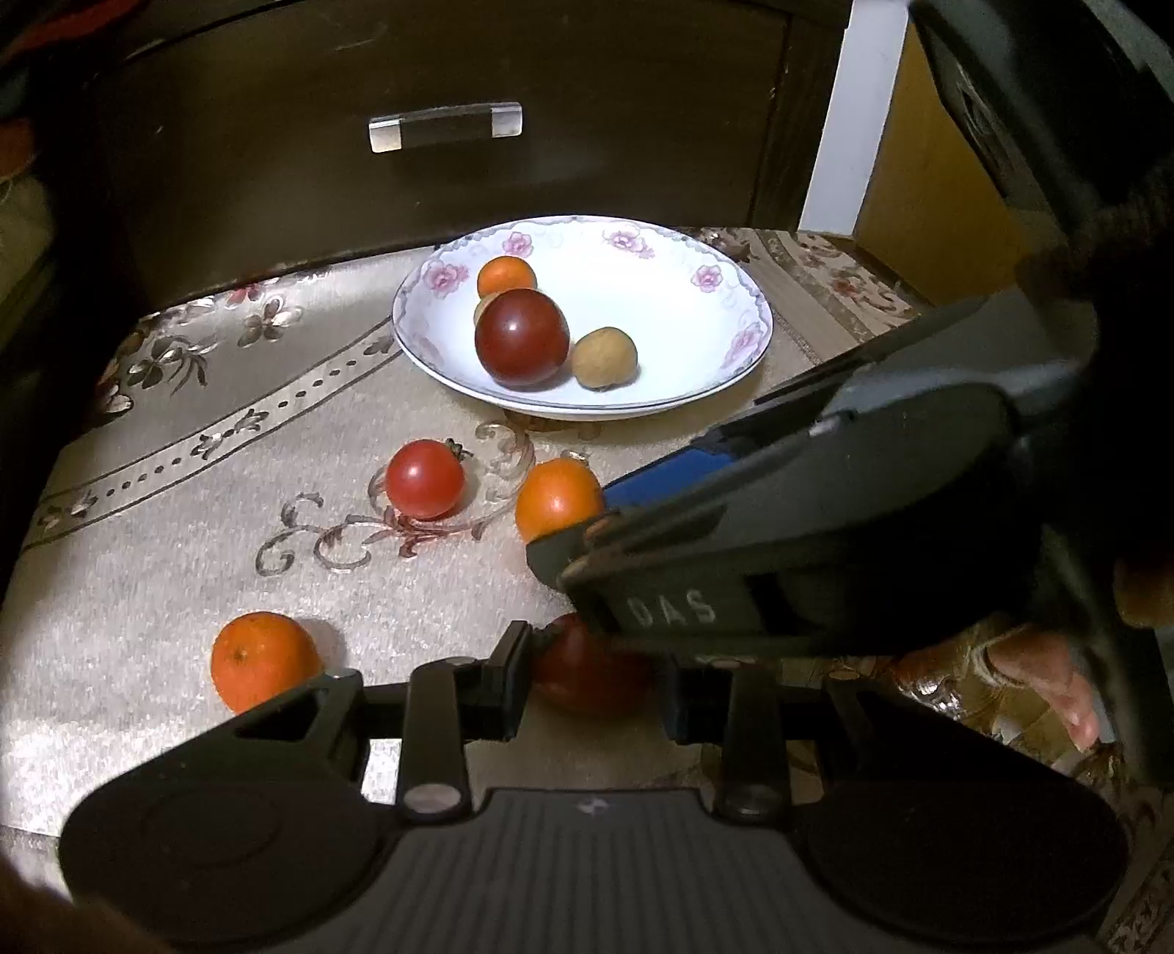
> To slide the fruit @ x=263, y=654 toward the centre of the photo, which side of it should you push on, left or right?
left
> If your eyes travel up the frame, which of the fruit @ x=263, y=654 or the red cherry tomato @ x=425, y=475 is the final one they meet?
the red cherry tomato
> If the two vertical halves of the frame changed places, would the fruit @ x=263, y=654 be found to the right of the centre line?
yes
